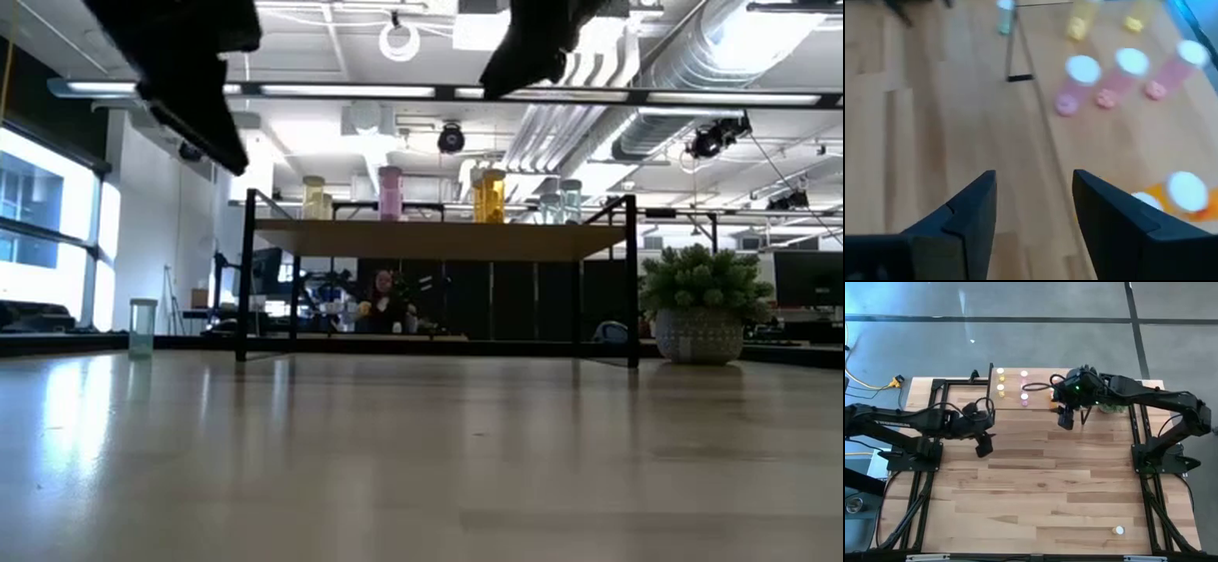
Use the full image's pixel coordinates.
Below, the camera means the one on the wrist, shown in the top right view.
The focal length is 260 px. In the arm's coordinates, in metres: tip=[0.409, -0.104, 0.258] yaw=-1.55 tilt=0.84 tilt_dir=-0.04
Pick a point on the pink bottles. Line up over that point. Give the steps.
Pink bottles: at (1126, 67)
Spot straight below the gripper: (1008, 240)
Offset right in the image ~ 0.083 m
Offset up in the image ~ 0.111 m
Image right, in the arm's axes = (cos(yaw), sin(yaw)) = (cos(-1.55), sin(-1.55)) = (0.021, -1.000)
Image up, in the arm's axes = (-sin(yaw), cos(yaw)) = (1.000, 0.021)
Move = offset right * image right + offset up * image up = 0.083 * (0.021, -1.000) + 0.111 * (1.000, 0.021) = (0.113, -0.081) m
Target = tip + move = (0.409, -0.104) + (0.113, -0.081) = (0.522, -0.185) m
Distance to move = sqrt(0.113**2 + (-0.081)**2) = 0.139 m
Already lined up (within 0.02 m)? 0.139 >= 0.02, so no
